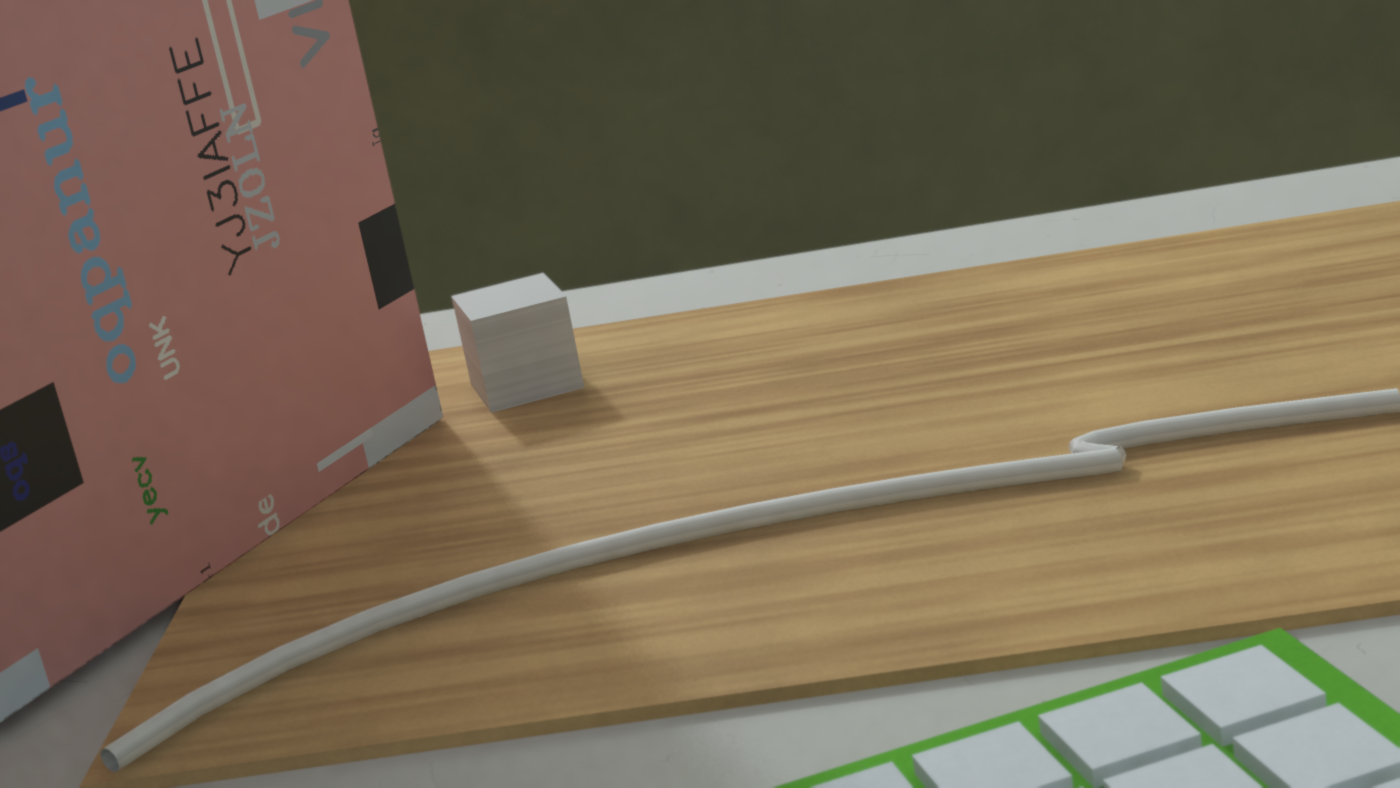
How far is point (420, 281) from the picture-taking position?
91.9 centimetres

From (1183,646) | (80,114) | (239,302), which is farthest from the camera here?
(239,302)

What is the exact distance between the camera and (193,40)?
0.396 metres

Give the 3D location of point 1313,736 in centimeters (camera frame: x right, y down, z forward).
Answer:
(8.0, 4.5, 26.2)

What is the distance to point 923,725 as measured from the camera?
0.313 meters

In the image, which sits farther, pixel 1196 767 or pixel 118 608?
pixel 118 608

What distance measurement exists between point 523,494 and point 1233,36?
56.3cm

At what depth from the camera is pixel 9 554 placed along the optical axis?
361 mm

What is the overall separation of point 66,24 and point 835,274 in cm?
22.7

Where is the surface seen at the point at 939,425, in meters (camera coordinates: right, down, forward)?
(0.050, 0.007, 0.417)

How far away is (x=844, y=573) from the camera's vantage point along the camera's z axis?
1.184ft

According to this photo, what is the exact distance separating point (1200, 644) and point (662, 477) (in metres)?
0.131

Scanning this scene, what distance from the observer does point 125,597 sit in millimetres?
385

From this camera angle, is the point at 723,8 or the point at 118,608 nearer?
the point at 118,608

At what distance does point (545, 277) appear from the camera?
0.483 m

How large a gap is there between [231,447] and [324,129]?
0.072m

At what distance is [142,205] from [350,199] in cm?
6.1

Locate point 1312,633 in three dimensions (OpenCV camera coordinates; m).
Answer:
(0.097, 0.038, 0.319)

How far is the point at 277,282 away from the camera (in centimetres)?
41.9

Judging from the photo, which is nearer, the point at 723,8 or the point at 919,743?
the point at 919,743

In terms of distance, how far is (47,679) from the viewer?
36.9 cm

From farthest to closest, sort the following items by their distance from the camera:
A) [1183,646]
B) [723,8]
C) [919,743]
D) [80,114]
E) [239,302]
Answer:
[723,8], [239,302], [80,114], [1183,646], [919,743]

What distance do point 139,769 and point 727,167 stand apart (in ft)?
1.959
